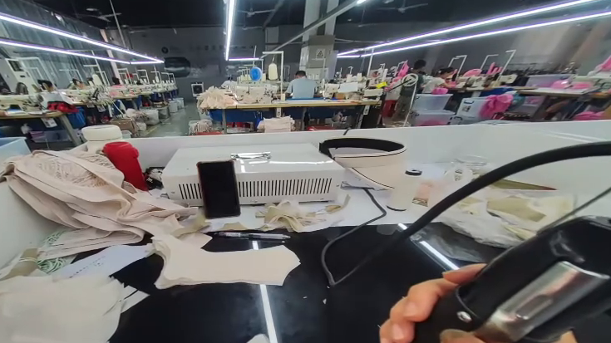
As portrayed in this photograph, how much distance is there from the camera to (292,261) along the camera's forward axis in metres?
0.382

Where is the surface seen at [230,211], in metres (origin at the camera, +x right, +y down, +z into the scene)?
(-0.161, 0.108, 0.532)

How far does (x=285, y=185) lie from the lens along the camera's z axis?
1.917 ft

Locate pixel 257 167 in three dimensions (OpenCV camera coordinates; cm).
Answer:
(-10.8, -1.2, 58.6)

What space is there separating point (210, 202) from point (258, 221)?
4.54 inches

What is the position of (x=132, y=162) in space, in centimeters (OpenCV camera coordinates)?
(-40.3, -3.7, 55.6)

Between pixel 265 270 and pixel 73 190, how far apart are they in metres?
0.387

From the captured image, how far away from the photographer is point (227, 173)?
1.709ft

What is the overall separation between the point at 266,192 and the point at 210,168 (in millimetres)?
145

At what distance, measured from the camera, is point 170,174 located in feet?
1.688

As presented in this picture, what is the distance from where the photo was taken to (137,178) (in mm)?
578

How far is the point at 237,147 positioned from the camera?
74.8cm

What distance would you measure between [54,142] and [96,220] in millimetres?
3941

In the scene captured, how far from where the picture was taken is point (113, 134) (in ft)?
2.053

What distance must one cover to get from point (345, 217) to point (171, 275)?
374mm

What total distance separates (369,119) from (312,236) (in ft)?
11.848

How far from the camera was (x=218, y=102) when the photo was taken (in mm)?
3004

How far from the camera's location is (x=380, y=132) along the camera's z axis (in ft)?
2.656
